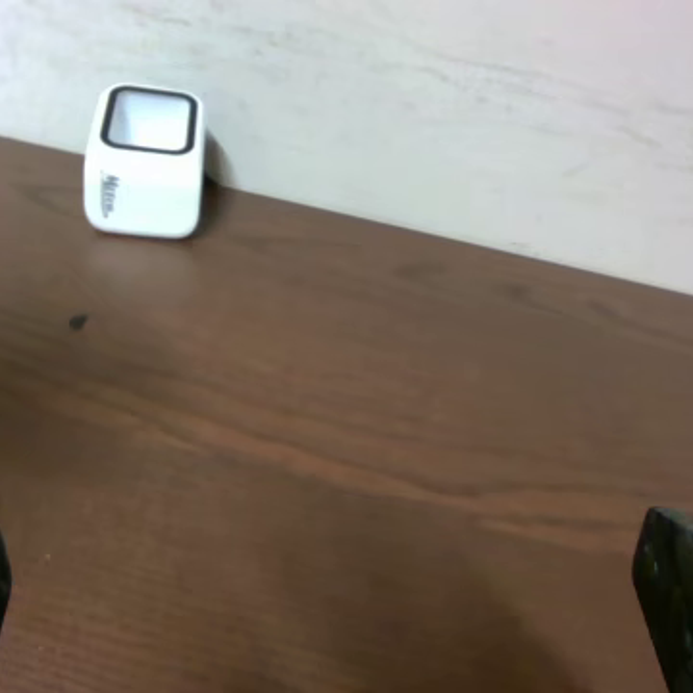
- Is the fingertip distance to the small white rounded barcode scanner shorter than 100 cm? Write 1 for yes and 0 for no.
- 1
